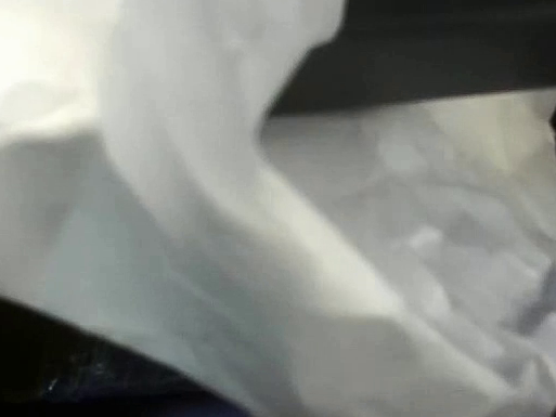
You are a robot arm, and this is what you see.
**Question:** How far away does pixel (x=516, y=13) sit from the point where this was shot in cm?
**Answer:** 9.8

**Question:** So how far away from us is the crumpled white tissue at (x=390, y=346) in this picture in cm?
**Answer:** 12.0

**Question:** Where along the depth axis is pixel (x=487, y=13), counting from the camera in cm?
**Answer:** 9.9

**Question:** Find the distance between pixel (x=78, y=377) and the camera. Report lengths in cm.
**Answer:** 52.0

